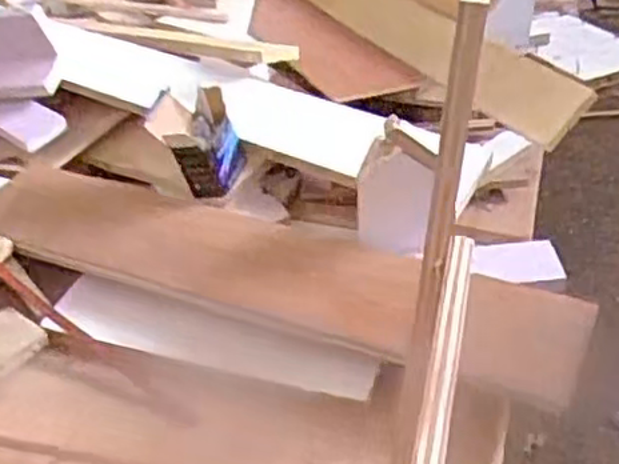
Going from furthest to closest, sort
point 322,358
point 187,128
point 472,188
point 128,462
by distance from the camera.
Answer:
point 472,188
point 187,128
point 322,358
point 128,462

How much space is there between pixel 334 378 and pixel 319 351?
2.8 centimetres

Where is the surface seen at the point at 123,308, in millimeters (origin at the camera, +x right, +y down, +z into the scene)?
(-182, 75, 807)

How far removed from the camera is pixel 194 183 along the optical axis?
899mm

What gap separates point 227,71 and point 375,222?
1.103 feet

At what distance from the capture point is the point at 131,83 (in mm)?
1050

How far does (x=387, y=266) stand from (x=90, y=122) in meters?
0.415

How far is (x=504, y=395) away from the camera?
2.380 ft

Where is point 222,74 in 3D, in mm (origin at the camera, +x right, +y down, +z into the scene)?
(-111, -200, 1047)

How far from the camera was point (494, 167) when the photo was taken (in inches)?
37.96

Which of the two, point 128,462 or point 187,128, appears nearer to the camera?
point 128,462

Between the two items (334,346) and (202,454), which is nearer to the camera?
(202,454)

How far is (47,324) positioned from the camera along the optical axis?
0.808 metres

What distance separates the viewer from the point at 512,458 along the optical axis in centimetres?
70.1

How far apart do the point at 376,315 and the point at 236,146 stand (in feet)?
0.859

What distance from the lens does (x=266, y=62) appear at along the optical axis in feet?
3.375

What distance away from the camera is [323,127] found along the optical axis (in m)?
0.963

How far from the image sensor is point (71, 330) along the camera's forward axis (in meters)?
0.803

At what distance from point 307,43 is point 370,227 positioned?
1.226ft

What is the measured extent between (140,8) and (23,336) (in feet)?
2.203

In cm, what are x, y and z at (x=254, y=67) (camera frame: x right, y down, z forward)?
(-7.0, -20.7, 103.9)

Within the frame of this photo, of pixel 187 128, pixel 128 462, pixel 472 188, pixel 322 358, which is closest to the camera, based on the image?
pixel 128 462

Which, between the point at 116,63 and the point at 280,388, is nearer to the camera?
the point at 280,388
